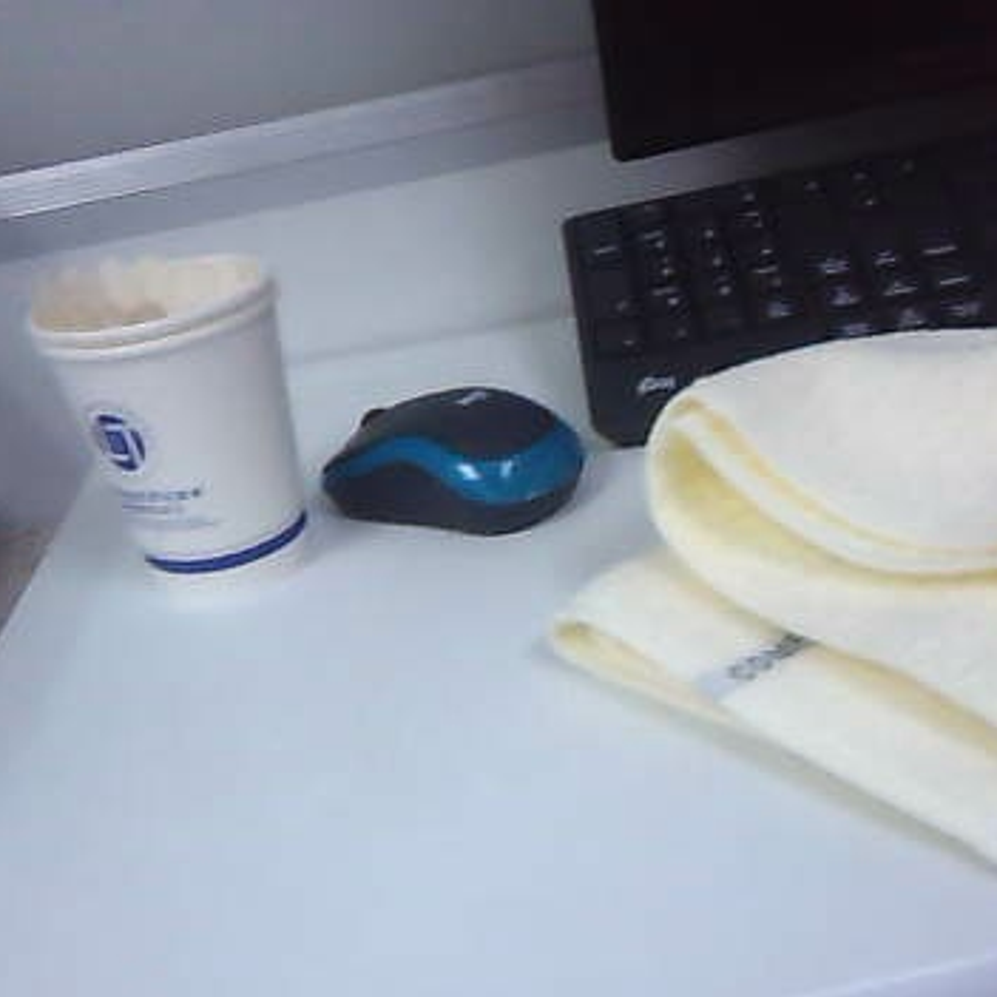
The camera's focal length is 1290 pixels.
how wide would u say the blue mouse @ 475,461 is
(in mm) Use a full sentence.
Edge to edge, the blue mouse @ 475,461 spans 47 mm.
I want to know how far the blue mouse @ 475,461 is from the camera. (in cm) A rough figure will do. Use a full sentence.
The distance from the camera to the blue mouse @ 475,461 is 42 cm.
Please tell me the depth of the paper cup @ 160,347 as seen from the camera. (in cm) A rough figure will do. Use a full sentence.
The distance between the lens and the paper cup @ 160,347 is 36 cm.
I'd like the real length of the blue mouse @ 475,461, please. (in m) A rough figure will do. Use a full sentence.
The longest visible dimension of the blue mouse @ 475,461 is 0.08 m.
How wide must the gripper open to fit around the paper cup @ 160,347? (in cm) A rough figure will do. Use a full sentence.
The paper cup @ 160,347 has a width of 6 cm.
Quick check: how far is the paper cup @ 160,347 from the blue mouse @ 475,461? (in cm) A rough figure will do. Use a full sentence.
The vector from the paper cup @ 160,347 to the blue mouse @ 475,461 has a length of 11 cm.
